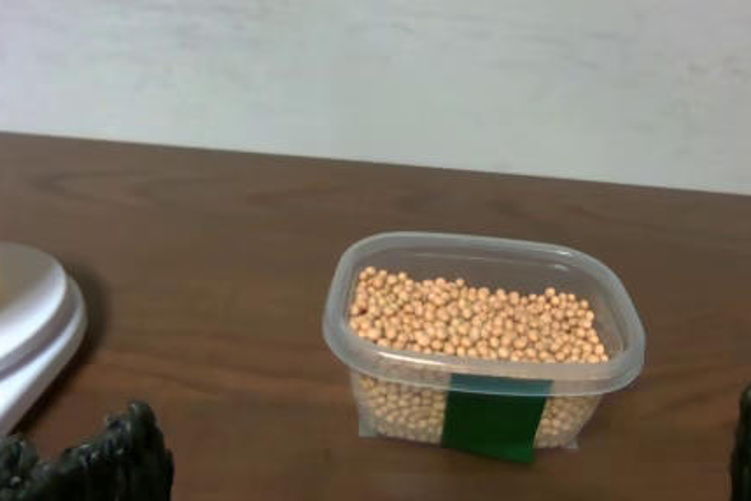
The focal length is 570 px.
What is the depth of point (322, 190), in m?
0.547
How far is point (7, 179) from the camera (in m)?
0.513
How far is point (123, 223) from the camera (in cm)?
46.4
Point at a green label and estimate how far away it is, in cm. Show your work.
Location: (491, 419)
Opposite edges: (446, 404), (539, 422)
Size in the image = sqrt((539 - 446)^2 + (422 - 404)^2) = 95 px
True size ≈ 4.7 cm
Distance from the camera = focal length * true size / size in the image = 570 * 4.7 / 95 = 28.2 cm
